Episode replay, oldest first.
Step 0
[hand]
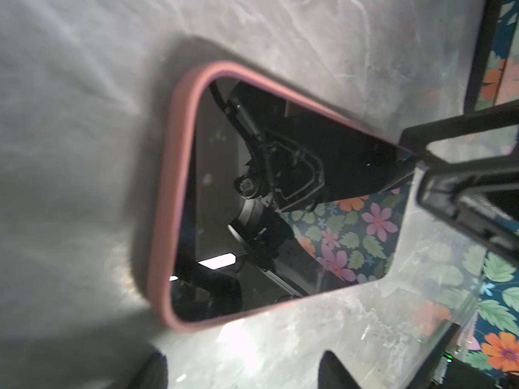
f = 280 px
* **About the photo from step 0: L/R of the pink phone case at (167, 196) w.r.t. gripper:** left
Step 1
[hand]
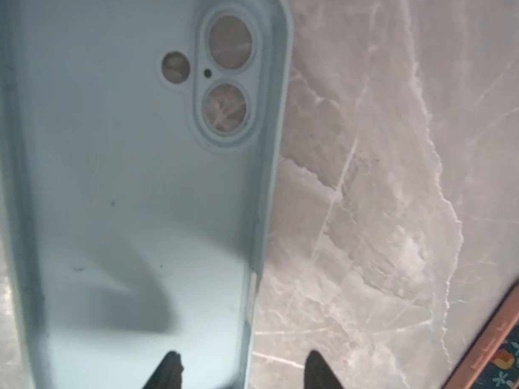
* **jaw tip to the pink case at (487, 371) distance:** 21.1 centimeters
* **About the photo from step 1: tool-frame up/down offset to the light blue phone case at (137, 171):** up by 5.8 centimeters
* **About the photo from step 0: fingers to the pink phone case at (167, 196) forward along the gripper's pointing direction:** 1.1 centimeters
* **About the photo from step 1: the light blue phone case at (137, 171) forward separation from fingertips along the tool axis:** 2.2 centimeters
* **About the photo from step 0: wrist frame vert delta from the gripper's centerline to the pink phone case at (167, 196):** up by 5.4 centimeters
